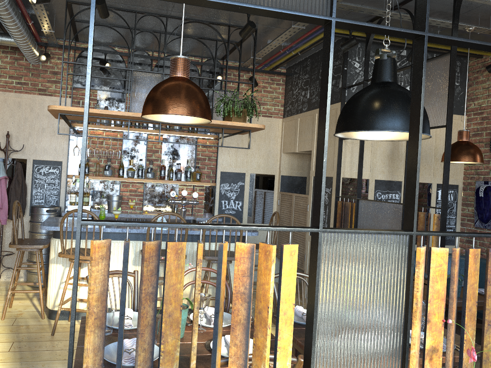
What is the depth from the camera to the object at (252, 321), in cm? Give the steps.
Edges: (254, 300), (251, 338)
Real size parallel to the image plane: about 20.1 cm
Apparent size = sqrt((254 - 251)^2 + (338 - 300)^2) = 38 px
Focal length: about 420 px
Depth = focal length * real size / apparent size = 420 * 20.1 / 38 = 222.2 cm
